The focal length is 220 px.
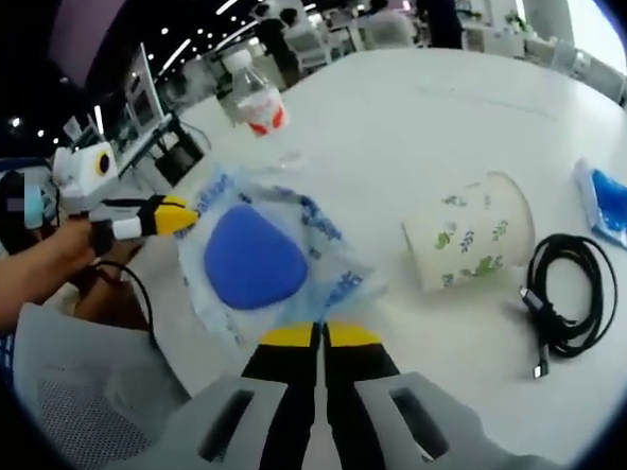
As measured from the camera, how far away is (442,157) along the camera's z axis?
22.0 centimetres

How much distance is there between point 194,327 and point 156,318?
3.28 inches

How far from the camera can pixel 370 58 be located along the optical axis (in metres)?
0.638

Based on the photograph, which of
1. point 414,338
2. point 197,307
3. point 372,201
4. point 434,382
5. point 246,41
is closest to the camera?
point 434,382

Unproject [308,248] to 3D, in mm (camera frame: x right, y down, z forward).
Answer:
(-4, 10, 158)

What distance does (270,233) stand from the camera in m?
0.177

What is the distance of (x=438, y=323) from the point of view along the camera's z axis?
0.431ft

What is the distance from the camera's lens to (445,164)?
0.696 ft

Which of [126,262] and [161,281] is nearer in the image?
[161,281]

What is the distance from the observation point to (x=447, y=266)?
0.119 meters

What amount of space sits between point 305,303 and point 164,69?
524.1cm

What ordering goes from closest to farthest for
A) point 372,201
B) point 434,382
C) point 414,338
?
point 434,382 → point 414,338 → point 372,201

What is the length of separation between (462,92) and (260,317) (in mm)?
487

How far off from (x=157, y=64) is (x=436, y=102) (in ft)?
17.071

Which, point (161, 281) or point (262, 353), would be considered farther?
point (161, 281)

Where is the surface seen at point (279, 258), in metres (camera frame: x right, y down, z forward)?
(-0.024, 0.017, 0.159)

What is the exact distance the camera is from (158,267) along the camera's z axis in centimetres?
28.7

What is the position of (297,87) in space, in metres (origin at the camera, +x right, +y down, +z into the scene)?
(-0.054, -0.476, 0.616)

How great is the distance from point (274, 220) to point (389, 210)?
0.108 meters

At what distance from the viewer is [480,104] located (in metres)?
0.261

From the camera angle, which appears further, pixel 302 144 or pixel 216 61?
pixel 216 61

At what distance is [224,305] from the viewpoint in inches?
6.35

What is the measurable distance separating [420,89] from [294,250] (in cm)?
42.4
